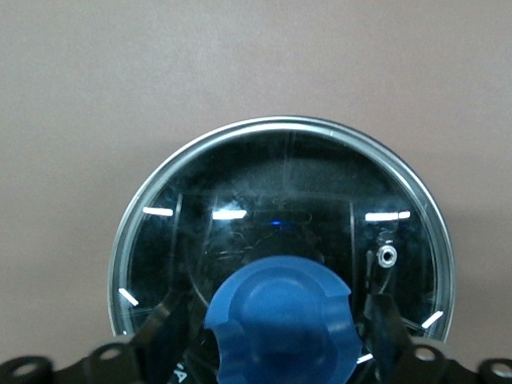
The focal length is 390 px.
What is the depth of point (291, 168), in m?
0.191
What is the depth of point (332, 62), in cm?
26.9
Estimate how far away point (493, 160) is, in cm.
27.7
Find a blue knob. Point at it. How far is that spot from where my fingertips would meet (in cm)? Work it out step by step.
Where the fingertips would meet: pixel (280, 308), depth: about 16.4 cm
Blue knob: pixel (278, 317), depth: about 14.8 cm
Forward = object depth - fingertip depth = 14.8 - 16.4 = -1.6 cm
Right of the fingertips: about 0.0 cm
Down from the fingertips: about -0.2 cm
Straight-line distance = sqrt(forward^2 + right^2 + down^2) = sqrt((-1.6)^2 + 0.0^2 + (-0.2)^2) = 1.6 cm
